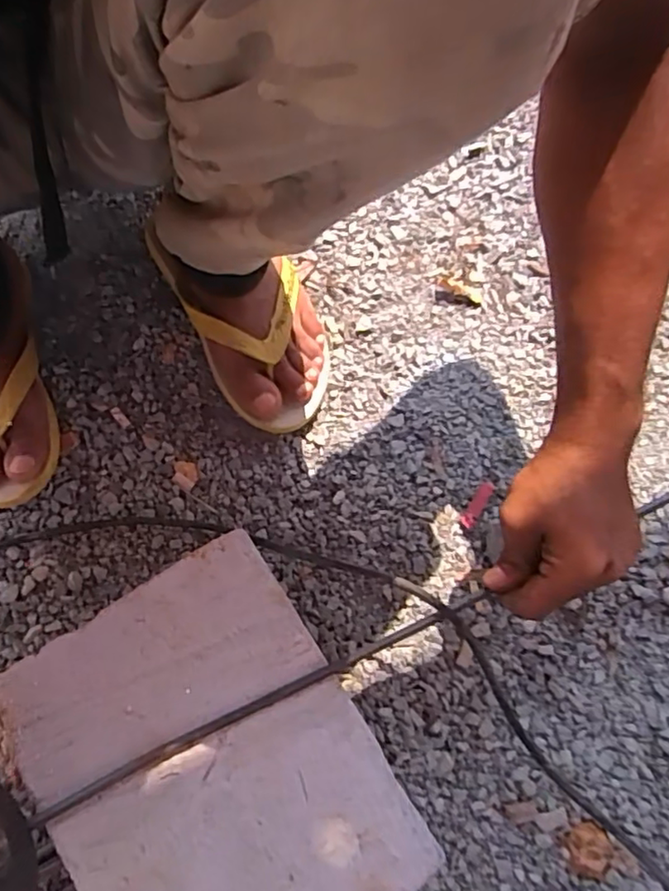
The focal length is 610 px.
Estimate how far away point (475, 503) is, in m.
0.491
